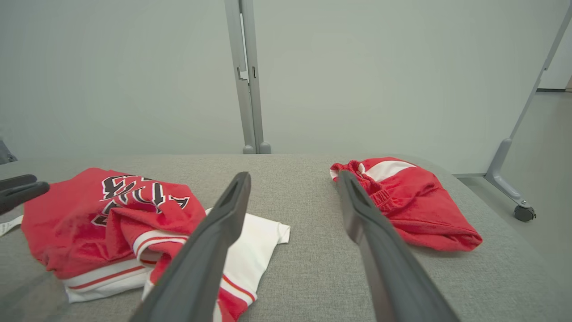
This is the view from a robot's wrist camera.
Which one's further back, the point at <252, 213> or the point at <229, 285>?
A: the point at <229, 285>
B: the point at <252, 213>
B
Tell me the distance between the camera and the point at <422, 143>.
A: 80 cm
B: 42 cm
A
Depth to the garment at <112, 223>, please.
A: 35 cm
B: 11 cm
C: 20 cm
C
